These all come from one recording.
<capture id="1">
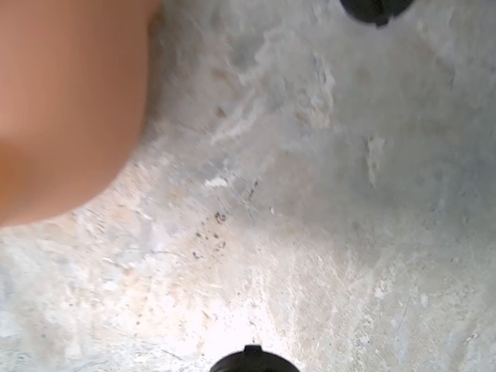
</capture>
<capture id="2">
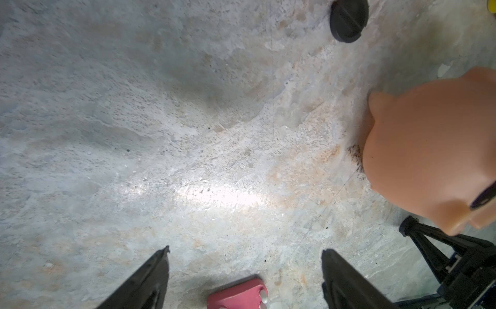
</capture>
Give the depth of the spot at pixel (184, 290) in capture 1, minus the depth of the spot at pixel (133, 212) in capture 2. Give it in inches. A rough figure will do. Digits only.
1
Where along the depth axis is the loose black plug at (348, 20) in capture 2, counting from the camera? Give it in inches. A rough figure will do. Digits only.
6
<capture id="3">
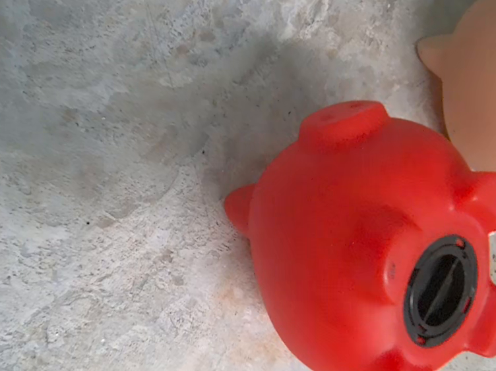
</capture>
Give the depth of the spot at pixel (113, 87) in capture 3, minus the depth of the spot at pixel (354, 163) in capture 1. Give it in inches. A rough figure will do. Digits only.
2
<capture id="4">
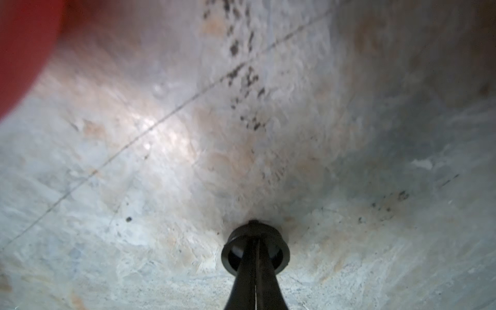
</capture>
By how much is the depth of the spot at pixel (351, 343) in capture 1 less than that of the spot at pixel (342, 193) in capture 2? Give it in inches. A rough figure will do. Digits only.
2
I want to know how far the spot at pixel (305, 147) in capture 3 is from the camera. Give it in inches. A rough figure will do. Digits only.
7
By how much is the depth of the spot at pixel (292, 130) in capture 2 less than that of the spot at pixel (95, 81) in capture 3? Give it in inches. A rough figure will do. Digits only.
2
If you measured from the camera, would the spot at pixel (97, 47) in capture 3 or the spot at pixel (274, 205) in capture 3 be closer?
spot at pixel (274, 205) in capture 3
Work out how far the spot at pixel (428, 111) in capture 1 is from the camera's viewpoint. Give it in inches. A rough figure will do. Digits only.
7
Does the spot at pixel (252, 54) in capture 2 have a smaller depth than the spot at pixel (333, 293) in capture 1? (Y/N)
Y
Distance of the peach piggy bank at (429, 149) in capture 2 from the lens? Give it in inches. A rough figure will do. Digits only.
5
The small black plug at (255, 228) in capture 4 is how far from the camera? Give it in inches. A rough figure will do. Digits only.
3
